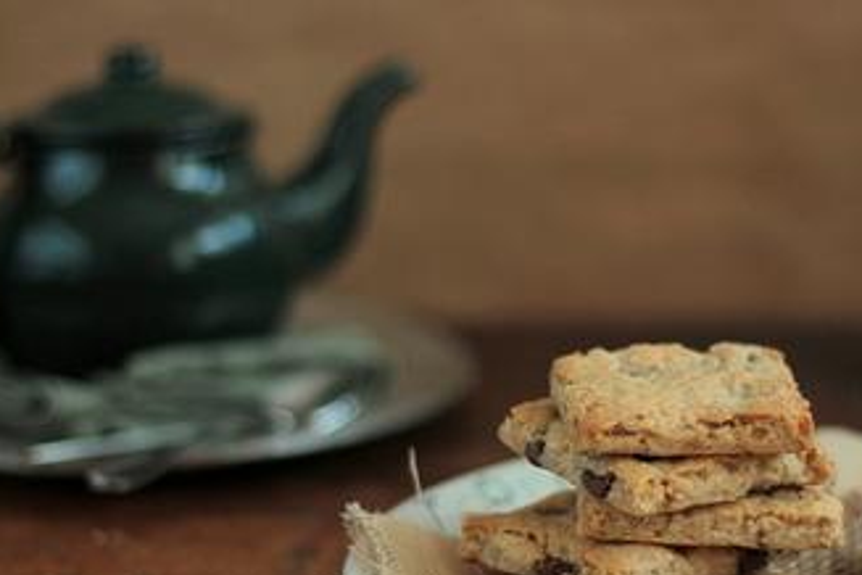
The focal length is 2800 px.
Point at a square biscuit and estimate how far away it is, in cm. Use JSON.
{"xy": [652, 473], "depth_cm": 66.0}
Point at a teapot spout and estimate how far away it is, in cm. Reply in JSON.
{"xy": [338, 172], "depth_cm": 90.3}
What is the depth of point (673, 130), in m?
1.045
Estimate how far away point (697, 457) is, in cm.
66.6
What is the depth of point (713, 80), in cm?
103.7
